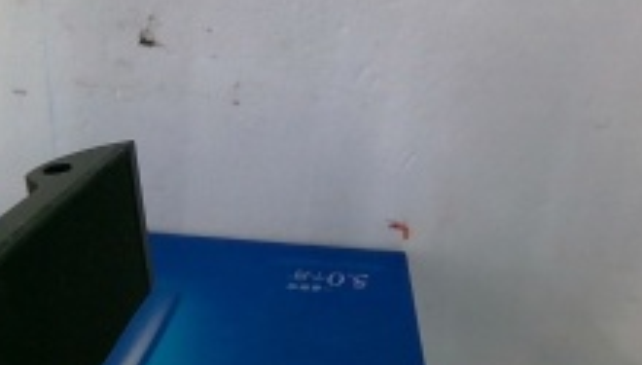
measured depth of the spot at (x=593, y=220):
28.8 cm.
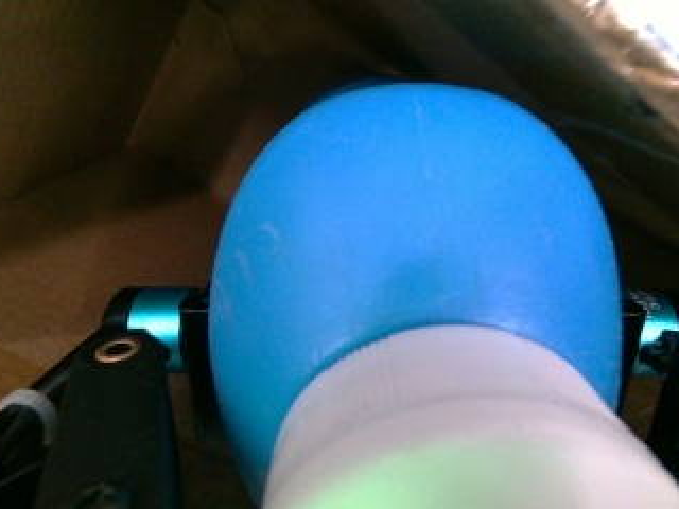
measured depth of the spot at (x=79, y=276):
11.4 cm.
